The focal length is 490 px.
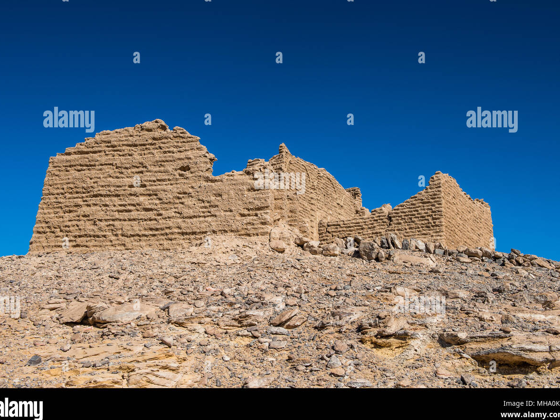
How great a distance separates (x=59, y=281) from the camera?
441 inches

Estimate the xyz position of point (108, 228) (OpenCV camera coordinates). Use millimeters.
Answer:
(-4829, 515, 13716)

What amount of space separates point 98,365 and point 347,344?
3863 millimetres

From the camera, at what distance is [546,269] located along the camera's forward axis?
11576 mm

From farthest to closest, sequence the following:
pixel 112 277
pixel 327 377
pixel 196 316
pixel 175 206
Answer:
pixel 175 206, pixel 112 277, pixel 196 316, pixel 327 377

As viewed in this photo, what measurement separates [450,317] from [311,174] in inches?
311

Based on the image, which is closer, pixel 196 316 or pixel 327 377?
pixel 327 377

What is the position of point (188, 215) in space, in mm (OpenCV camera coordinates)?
(-2541, 151, 13494)

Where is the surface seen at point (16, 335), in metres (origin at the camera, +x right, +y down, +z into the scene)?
(-4.58, 2.18, 8.48)

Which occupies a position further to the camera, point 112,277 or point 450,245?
point 450,245

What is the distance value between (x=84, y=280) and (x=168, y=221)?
3.02 meters

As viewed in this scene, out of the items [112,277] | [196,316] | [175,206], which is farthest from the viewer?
[175,206]

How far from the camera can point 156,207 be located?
13.7 m

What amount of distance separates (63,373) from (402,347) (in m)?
5.18

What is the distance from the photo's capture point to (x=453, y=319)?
832 centimetres

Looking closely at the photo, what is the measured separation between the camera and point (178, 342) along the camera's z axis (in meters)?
8.13

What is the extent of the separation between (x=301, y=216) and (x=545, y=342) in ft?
26.1

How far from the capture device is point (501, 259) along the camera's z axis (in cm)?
1220

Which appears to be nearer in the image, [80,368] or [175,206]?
[80,368]

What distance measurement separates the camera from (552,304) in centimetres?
885

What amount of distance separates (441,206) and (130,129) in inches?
379

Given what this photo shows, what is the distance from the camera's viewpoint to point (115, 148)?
47.5 ft

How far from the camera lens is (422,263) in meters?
11.7
